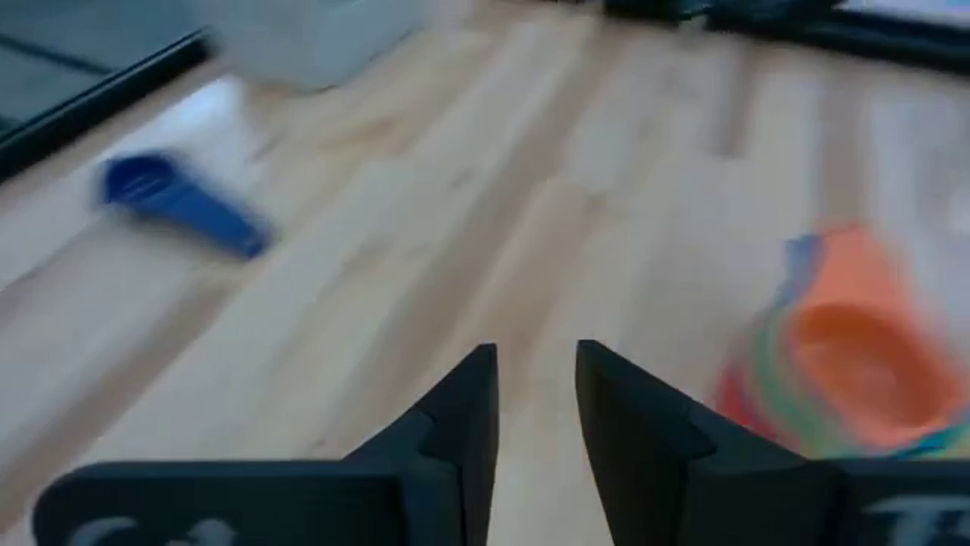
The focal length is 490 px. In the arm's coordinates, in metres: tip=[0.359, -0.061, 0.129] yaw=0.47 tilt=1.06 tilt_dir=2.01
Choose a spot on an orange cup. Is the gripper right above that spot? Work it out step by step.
Orange cup: pixel (857, 357)
Where the gripper would land: (499, 528)
Error right in the image ≈ 0.148 m
Error up in the image ≈ 0.050 m
Image right, in the arm's axes = (cos(yaw), sin(yaw)) = (cos(0.47), sin(0.47)) = (0.892, 0.453)
Image up, in the arm's axes = (-sin(yaw), cos(yaw)) = (-0.453, 0.892)
Move = error right × image right + error up × image up = 0.148 × (0.892, 0.453) + 0.050 × (-0.453, 0.892) = (0.109, 0.112) m
New position = tip + move = (0.359, -0.061) + (0.109, 0.112) = (0.468, 0.051) m
Distance to move = √(0.109² + 0.112²) = 0.156 m
Lined up (within 0.02 m)? 0.156 ≥ 0.02, so no
